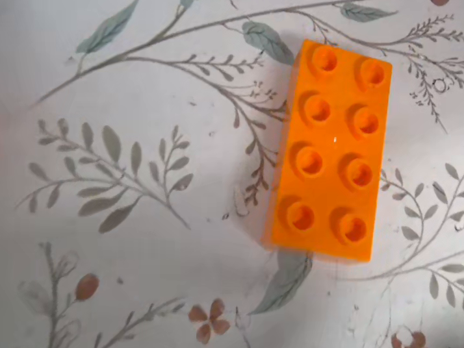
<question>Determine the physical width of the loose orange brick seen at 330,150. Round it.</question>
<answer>3cm</answer>
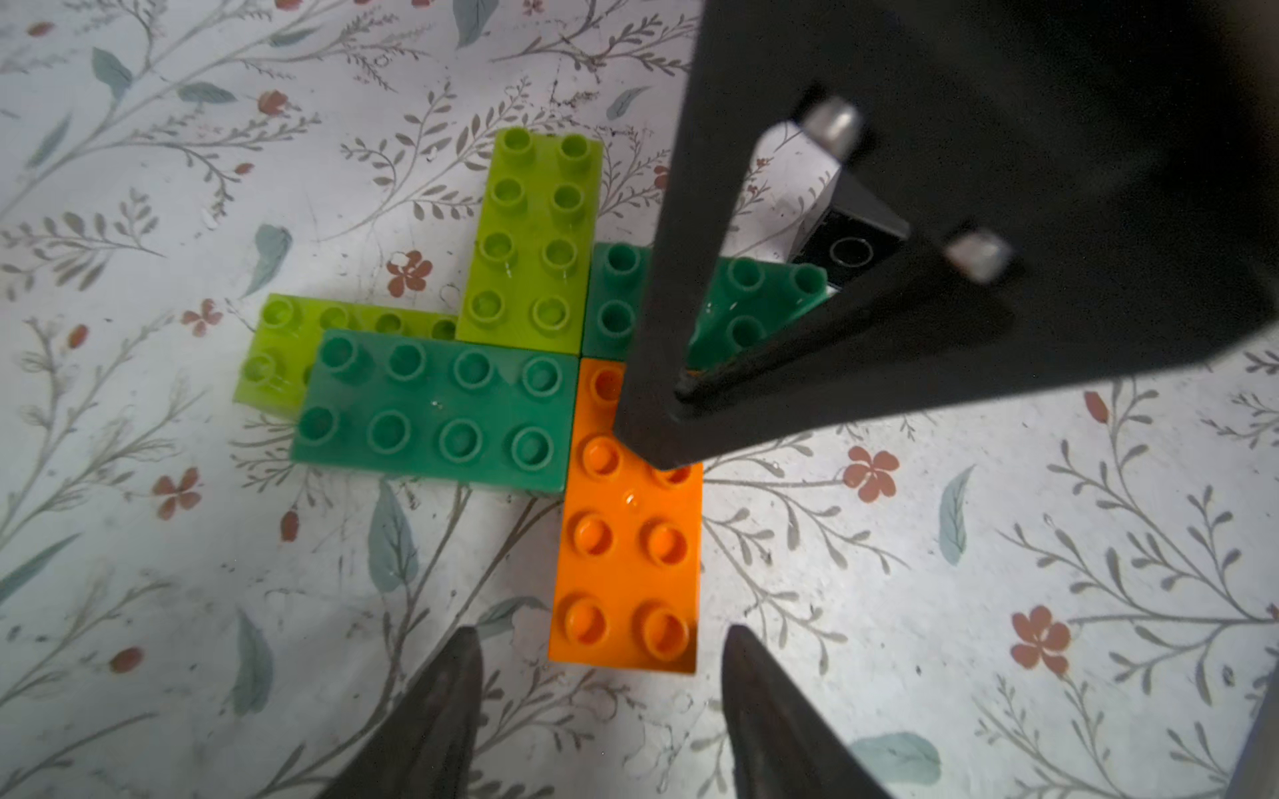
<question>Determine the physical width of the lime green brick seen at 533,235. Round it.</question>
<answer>3cm</answer>
